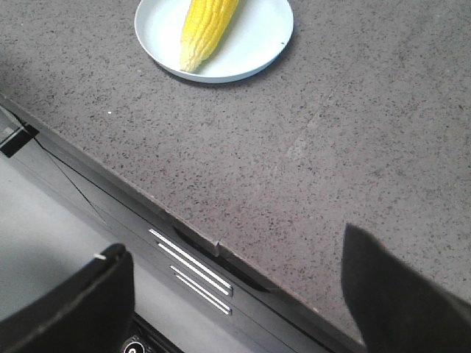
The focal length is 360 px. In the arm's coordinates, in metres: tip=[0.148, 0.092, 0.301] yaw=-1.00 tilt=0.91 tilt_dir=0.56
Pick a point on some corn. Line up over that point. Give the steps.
Corn: pixel (208, 16)
Where the gripper would land: (240, 340)
Gap right in the picture ≈ -0.028 m
Gap up in the picture ≈ 0.312 m
Picture right, in the arm's axes = (cos(yaw), sin(yaw)) = (cos(-1.00), sin(-1.00)) = (0.540, -0.841)
Picture up, in the arm's axes = (-sin(yaw), cos(yaw)) = (0.841, 0.540)
Move = gap right * picture right + gap up * picture up = -0.028 * (0.540, -0.841) + 0.312 * (0.841, 0.540) = (0.247, 0.192) m
Goal = tip + move = (0.148, 0.092) + (0.247, 0.192) = (0.395, 0.284) m
Distance to move = sqrt(0.247^2 + 0.192^2) = 0.313 m
Already lined up (within 0.02 m)? 0.313 >= 0.02, so no
